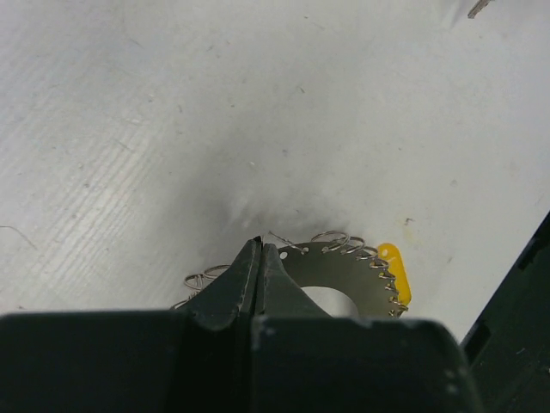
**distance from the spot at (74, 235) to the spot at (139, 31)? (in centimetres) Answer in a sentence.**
As the crow flies, the spot at (74, 235) to the spot at (139, 31) is 11.2cm.

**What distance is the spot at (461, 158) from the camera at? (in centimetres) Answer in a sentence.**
The camera sees the spot at (461, 158) at a depth of 24.2cm.

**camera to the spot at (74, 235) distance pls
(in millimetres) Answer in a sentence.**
Along the camera's viewing axis, the spot at (74, 235) is 177mm out.

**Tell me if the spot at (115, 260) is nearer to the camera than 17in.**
Yep

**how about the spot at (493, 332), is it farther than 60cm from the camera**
Nope

